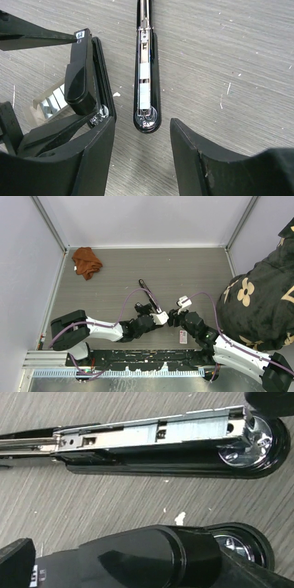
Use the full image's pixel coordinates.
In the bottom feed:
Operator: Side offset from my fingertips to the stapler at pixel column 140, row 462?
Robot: Right by 0.012 meters
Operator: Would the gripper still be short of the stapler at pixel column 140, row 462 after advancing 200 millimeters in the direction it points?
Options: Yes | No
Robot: No
